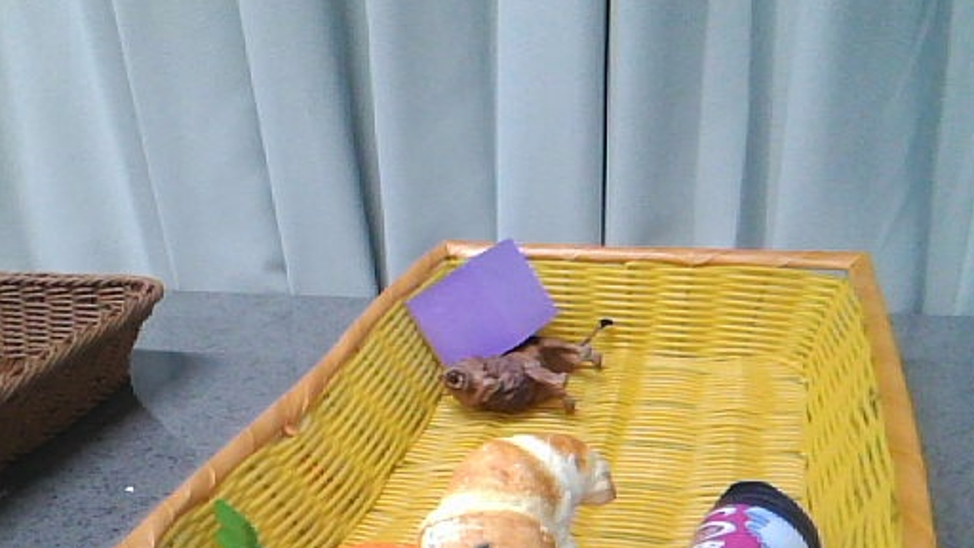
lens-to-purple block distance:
56.5cm
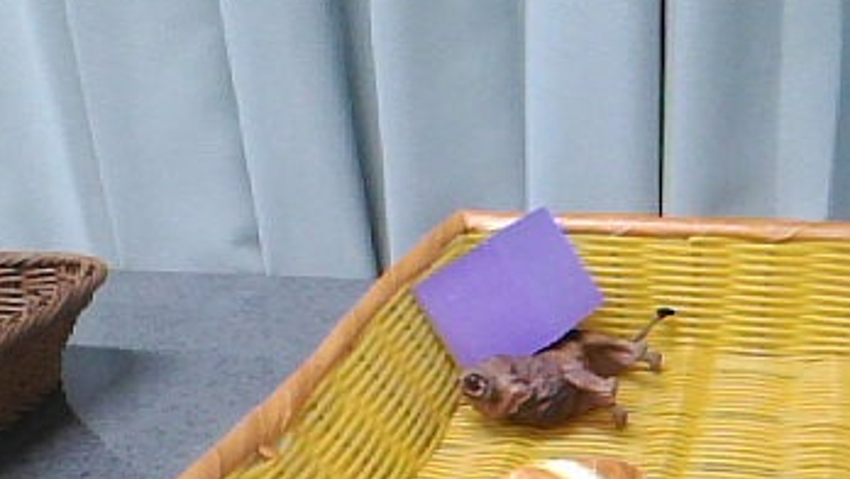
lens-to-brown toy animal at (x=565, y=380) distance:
55.2cm
